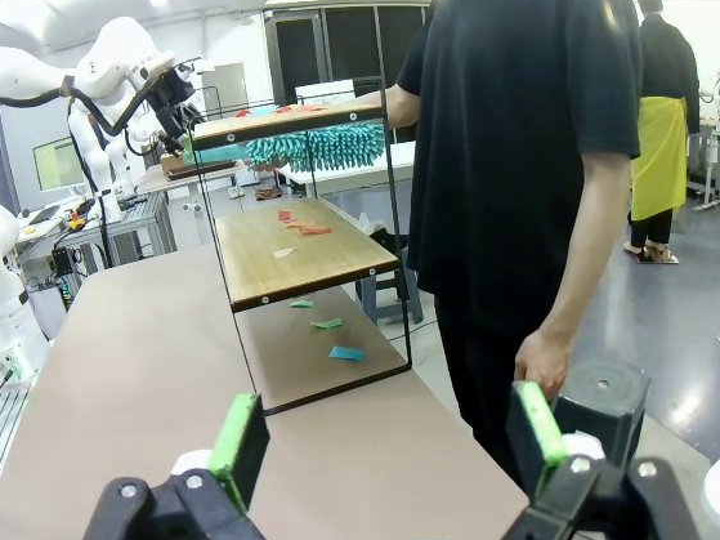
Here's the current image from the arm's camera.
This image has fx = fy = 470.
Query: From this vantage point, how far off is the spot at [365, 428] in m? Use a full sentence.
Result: The spot at [365, 428] appears at a camera distance of 0.516 m.
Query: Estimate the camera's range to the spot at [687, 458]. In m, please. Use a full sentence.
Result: The distance between the lens and the spot at [687, 458] is 1.154 m.
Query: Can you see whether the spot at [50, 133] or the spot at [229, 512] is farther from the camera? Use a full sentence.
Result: Of the spot at [50, 133] and the spot at [229, 512], the more remote from the camera is the spot at [50, 133].
